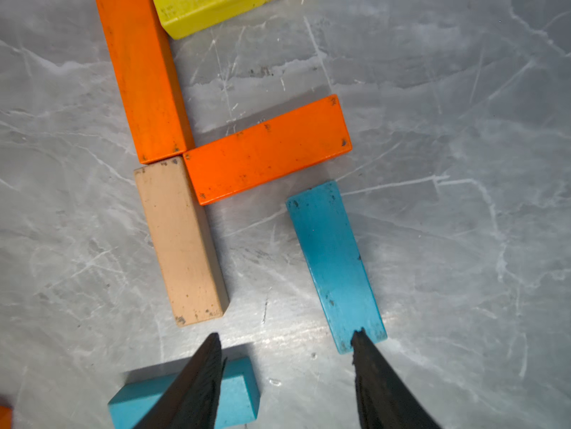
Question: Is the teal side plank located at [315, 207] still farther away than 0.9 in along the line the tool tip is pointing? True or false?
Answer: true

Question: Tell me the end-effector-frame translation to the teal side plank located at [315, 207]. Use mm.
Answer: You'd move 14 mm to the right, 29 mm up and 58 mm forward.

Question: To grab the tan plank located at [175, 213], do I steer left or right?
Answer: It's left for the tan plank located at [175, 213].

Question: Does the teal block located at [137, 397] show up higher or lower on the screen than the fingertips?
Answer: In the picture, the teal block located at [137, 397] appears lower than the fingertips.

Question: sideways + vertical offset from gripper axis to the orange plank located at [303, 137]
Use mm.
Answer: To line the gripper up with the orange plank located at [303, 137] in its own frame, it should move 7 mm to the right and 62 mm up.

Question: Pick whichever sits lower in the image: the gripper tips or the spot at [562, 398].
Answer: The spot at [562, 398] is lower in the image.

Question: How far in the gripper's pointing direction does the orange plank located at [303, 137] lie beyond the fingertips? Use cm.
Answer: About 7.1 cm along the axis.

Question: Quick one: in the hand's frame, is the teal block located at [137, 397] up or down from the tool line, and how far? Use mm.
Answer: The up/down offset of the teal block located at [137, 397] from the tool axis, in the gripper frame, is 77 mm down.

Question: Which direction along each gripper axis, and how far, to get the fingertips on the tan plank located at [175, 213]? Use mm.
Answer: In the tool frame, the offset from the fingertips to the tan plank located at [175, 213] is 66 mm to the left, 25 mm up and 59 mm forward.

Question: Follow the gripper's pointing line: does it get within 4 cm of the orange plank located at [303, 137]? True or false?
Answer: false

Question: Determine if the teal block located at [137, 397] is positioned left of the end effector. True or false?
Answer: true

